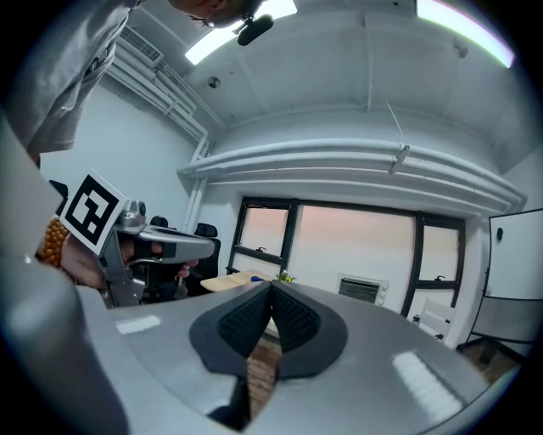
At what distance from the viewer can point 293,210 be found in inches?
68.20

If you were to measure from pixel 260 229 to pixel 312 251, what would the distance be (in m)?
0.830

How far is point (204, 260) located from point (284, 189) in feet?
4.544

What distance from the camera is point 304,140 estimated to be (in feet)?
3.261

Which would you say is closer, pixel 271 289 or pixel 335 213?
pixel 271 289

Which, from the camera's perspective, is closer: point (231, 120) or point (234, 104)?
point (234, 104)

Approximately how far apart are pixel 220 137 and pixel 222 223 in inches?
74.46

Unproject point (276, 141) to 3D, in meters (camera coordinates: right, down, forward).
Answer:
(0.053, -1.093, 1.676)

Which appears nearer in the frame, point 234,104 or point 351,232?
point 351,232

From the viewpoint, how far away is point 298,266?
1630 mm

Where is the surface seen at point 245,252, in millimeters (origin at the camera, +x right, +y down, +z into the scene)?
(-421, 553, 1935)

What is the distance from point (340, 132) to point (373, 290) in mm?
1725

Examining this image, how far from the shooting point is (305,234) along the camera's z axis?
1.683 metres

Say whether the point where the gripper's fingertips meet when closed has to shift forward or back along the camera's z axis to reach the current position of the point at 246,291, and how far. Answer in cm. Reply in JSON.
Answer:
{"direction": "back", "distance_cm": 2.1}

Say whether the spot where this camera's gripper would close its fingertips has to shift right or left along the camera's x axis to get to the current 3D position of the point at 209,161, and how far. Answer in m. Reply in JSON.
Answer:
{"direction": "left", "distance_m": 0.804}

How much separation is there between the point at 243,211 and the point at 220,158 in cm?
93.4

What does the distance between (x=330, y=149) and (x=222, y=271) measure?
2127 millimetres

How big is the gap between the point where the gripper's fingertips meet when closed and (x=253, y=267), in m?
1.905

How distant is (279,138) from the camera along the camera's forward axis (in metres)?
1.666

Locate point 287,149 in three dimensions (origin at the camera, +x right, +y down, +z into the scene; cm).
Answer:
(13.2, -61.6, 106.5)

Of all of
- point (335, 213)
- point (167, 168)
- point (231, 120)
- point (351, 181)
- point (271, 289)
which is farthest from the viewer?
point (231, 120)

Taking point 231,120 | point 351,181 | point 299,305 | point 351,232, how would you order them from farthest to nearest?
point 231,120, point 351,232, point 351,181, point 299,305

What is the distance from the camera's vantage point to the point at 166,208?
5.900 ft

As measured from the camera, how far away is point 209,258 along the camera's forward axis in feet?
5.211

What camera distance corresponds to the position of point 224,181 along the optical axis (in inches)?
81.49

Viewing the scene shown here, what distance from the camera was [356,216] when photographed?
4.764ft

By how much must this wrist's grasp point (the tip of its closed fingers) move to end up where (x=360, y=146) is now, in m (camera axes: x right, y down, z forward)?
(0.688, -0.604, 0.696)
